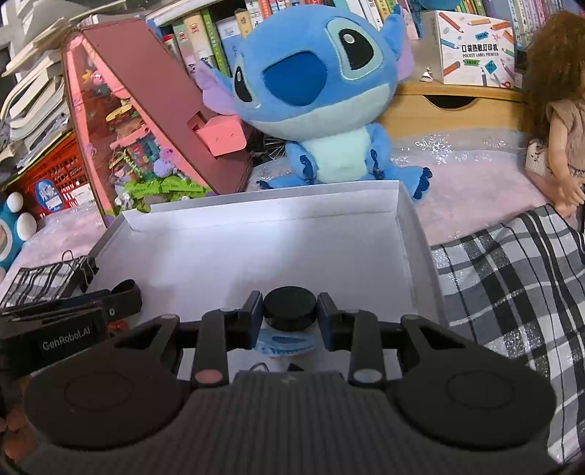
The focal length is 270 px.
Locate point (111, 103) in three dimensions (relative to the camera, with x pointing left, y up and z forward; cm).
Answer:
(18.7, 13.6, 21.8)

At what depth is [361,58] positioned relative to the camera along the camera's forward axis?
16.4cm

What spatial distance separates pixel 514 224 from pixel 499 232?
0.016 metres

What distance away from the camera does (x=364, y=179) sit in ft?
0.750

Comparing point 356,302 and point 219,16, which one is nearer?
point 356,302

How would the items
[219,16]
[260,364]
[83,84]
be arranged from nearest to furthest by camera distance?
[260,364] → [83,84] → [219,16]

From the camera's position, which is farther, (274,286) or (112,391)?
(274,286)

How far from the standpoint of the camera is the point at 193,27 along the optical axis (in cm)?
25.4

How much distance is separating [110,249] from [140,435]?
0.278m

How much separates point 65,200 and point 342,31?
1.725ft

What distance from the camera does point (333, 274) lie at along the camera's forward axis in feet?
0.621

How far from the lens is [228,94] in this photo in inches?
9.85

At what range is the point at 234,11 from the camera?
25.3 centimetres

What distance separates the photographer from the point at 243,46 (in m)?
0.189

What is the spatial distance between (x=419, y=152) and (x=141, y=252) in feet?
1.068

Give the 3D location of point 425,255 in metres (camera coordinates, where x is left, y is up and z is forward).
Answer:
(-0.084, -0.014, 0.153)

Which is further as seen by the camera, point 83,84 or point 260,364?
point 83,84

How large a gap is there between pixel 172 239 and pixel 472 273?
0.264 meters

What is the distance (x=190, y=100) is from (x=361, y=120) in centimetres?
17.6

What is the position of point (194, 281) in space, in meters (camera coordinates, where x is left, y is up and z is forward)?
(0.077, -0.039, 0.209)

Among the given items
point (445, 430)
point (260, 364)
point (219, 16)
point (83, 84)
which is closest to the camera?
point (445, 430)

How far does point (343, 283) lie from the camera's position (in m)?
0.182

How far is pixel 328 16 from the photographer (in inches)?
6.10
